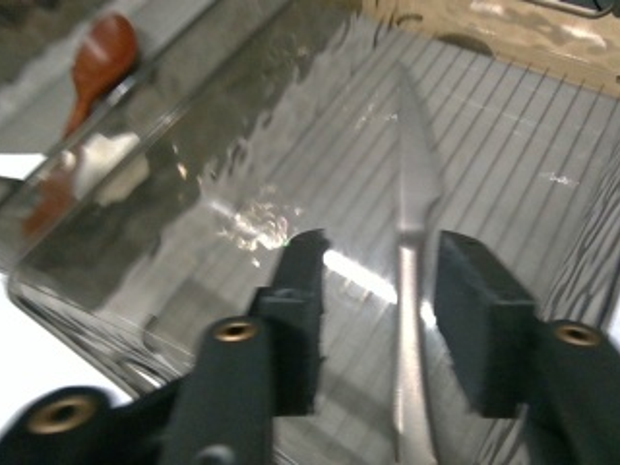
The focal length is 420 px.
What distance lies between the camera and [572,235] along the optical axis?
18.6cm

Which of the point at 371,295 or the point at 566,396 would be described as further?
the point at 371,295

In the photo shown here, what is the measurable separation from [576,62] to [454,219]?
4.79 inches

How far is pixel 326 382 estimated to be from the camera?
17.6 centimetres

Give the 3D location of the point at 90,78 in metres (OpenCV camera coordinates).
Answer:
(-0.132, -0.093, 0.261)

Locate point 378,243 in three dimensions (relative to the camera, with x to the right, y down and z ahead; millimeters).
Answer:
(33, 5, 199)

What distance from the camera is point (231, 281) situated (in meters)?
0.20

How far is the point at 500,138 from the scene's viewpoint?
0.711 feet

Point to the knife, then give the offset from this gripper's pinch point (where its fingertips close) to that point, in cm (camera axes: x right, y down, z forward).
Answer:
(413, 291), offset (3.0, 2.0, 7.4)

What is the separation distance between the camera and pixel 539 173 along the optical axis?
8.02 inches

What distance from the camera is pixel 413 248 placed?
0.20m

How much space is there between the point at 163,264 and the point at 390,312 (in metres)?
0.11

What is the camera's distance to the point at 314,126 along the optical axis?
0.24 meters

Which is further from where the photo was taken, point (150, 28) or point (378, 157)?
point (150, 28)

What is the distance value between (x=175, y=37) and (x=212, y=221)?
86mm

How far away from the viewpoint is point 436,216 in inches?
7.92

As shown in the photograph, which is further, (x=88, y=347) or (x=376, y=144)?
(x=376, y=144)

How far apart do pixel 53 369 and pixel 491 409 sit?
19.5cm
